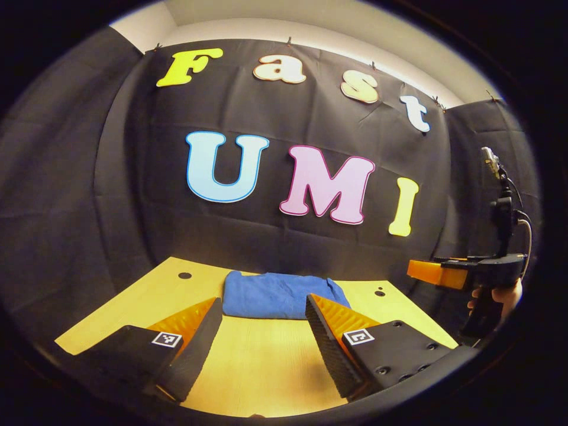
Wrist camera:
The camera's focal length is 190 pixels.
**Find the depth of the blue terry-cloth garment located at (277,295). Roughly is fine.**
561 millimeters

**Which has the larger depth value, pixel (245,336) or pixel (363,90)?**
pixel (363,90)

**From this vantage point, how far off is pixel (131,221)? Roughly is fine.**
679 millimeters

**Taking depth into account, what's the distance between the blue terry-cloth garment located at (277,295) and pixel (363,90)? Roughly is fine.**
1059 millimeters

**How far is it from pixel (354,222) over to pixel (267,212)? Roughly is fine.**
361 millimeters

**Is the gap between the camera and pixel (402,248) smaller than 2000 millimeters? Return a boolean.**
true

